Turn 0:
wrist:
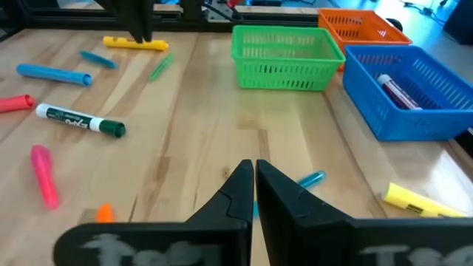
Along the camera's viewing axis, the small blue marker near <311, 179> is 0.24m out.
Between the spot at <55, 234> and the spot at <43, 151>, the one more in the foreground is the spot at <55, 234>.
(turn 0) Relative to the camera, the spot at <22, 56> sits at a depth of 0.42m.
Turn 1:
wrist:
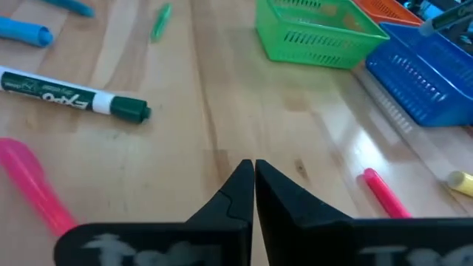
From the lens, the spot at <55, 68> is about 0.21m away.
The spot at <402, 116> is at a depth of 0.29m.
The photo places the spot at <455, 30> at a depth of 2.52m.
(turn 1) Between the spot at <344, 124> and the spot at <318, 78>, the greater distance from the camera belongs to the spot at <318, 78>.
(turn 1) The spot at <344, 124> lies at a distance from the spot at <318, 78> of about 0.07m.
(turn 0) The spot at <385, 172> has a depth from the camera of 0.25m.
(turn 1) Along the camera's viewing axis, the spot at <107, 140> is 0.17m out.
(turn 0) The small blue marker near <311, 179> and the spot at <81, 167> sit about 0.24m from each other.
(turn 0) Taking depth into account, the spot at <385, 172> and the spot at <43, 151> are 0.36m apart.
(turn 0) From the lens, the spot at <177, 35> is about 0.50m away.
